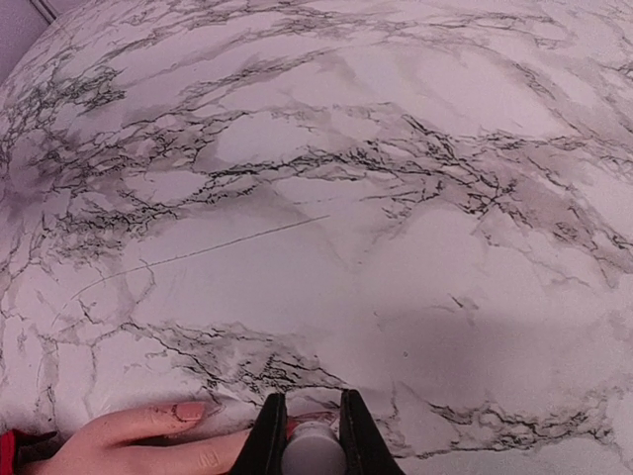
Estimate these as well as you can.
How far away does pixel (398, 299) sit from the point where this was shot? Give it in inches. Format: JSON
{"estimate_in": 6.1}
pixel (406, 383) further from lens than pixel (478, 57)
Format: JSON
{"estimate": false}
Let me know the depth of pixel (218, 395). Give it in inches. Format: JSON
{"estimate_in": 6.1}
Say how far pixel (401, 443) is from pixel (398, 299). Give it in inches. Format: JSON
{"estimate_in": 2.7}
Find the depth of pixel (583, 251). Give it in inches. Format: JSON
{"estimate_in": 5.5}
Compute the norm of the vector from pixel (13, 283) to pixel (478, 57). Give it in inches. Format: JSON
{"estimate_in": 16.6}
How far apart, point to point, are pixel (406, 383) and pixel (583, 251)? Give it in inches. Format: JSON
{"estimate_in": 4.6}
